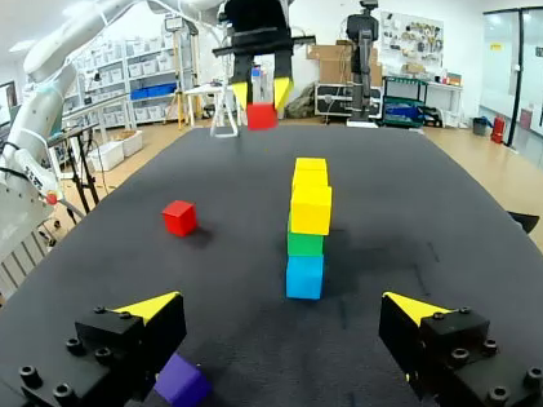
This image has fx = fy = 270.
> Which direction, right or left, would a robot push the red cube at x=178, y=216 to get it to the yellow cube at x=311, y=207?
Right
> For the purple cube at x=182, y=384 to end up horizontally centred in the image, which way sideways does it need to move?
Right
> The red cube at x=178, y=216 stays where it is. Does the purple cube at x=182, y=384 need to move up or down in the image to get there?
Up
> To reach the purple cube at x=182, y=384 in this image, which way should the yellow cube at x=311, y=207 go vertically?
Down
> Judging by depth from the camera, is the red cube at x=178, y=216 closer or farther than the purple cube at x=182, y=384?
Farther
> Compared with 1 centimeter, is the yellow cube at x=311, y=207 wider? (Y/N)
Y
